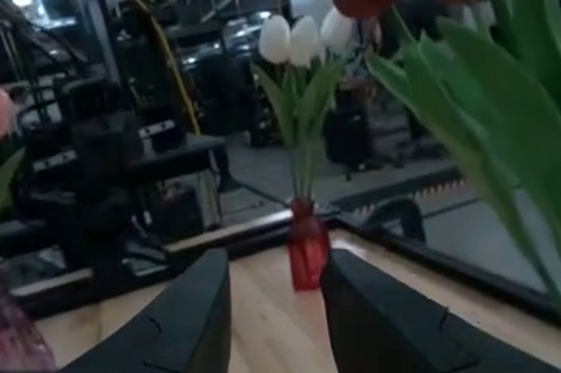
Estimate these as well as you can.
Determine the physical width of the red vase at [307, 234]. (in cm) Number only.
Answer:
5.2
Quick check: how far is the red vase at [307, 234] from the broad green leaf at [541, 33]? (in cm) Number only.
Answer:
46.5
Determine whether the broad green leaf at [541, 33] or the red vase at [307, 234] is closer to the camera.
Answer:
broad green leaf
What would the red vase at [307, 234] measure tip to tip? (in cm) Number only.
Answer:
11.2
